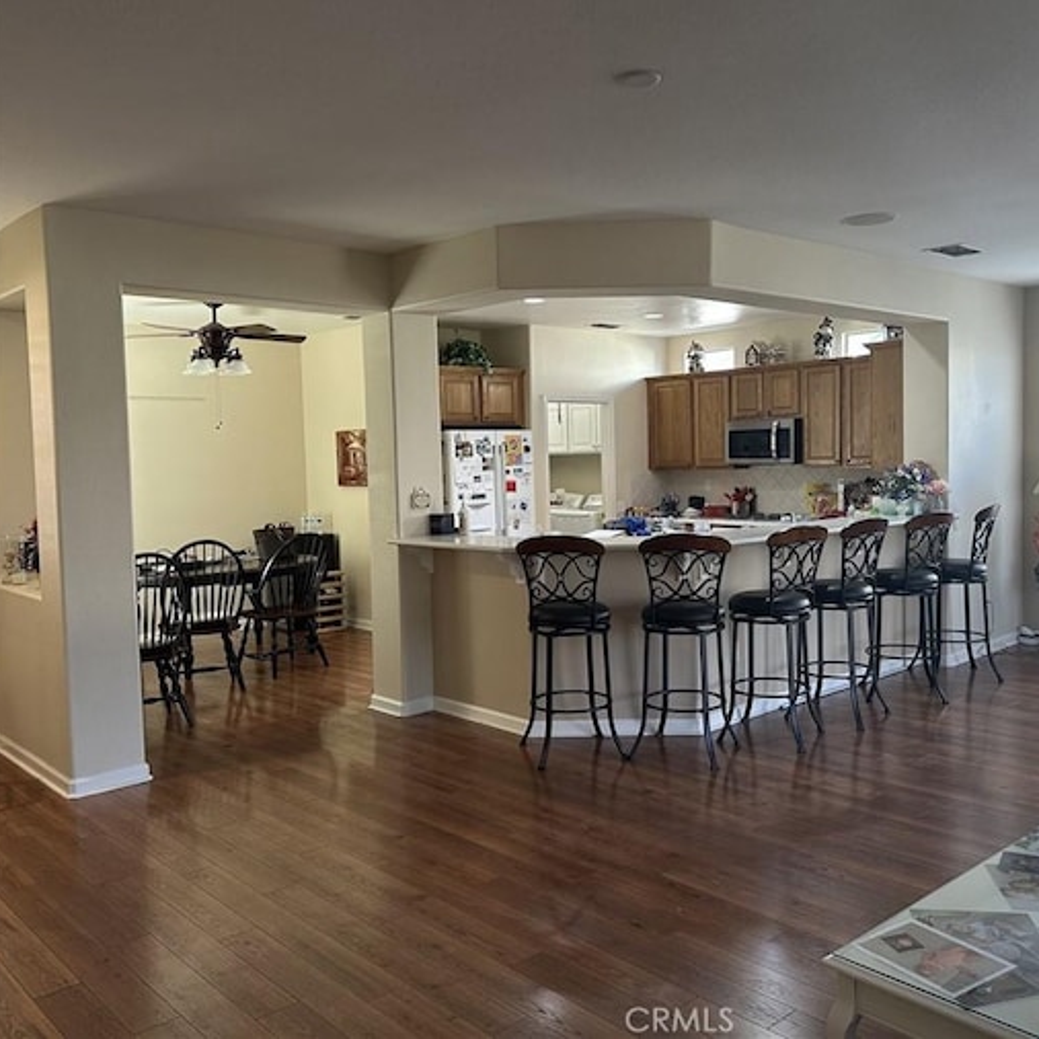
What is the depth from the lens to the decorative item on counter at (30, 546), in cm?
519.7
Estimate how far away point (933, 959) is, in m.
1.991
